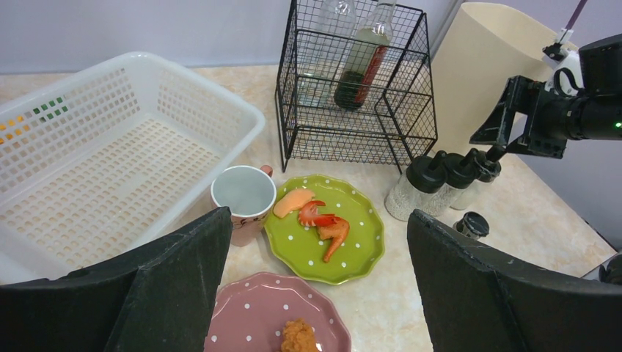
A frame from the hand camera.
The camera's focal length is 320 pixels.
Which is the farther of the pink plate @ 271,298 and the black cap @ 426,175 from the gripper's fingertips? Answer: black cap
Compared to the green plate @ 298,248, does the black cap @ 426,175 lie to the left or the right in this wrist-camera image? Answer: right
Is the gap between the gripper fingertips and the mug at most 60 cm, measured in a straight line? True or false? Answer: True
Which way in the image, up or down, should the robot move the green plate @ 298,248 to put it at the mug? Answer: up
